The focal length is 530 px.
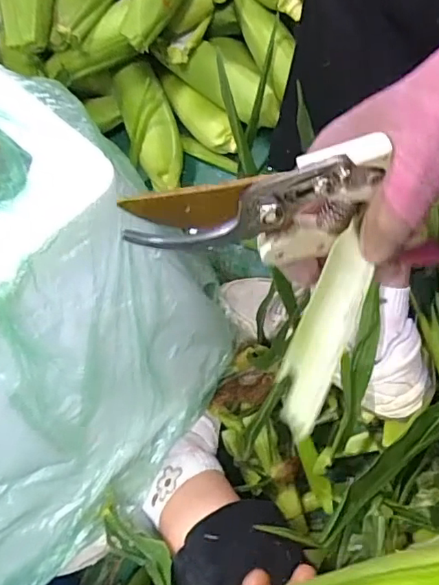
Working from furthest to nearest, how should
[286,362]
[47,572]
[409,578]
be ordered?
1. [47,572]
2. [409,578]
3. [286,362]

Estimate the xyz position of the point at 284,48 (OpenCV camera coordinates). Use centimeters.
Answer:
(8.1, -28.9, 61.4)

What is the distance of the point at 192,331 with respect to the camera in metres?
0.455

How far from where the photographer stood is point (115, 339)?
401 millimetres

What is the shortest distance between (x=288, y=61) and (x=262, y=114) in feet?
0.249

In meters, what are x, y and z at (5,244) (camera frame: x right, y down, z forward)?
(-0.108, -0.026, 0.310)

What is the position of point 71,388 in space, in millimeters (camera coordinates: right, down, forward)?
(-95, 66, 392)

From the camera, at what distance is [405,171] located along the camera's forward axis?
21.1cm

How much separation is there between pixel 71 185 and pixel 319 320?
17.9 cm

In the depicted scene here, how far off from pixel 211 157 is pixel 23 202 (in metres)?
0.441

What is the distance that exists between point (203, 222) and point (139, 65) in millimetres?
487

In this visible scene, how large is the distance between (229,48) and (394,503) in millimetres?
562

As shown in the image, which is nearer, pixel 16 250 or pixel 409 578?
pixel 409 578

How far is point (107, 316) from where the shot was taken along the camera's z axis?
384 mm

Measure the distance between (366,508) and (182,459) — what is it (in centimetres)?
18.9

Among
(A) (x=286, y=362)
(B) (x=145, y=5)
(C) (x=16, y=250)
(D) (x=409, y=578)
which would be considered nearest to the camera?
(A) (x=286, y=362)

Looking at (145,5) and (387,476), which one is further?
(145,5)

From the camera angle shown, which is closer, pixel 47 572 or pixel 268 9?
pixel 47 572

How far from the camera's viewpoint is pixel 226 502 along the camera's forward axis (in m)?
0.513

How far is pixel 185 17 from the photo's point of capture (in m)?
0.622

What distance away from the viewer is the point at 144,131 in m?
0.674

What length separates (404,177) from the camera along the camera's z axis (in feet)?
0.694

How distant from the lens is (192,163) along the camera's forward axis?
0.732 metres
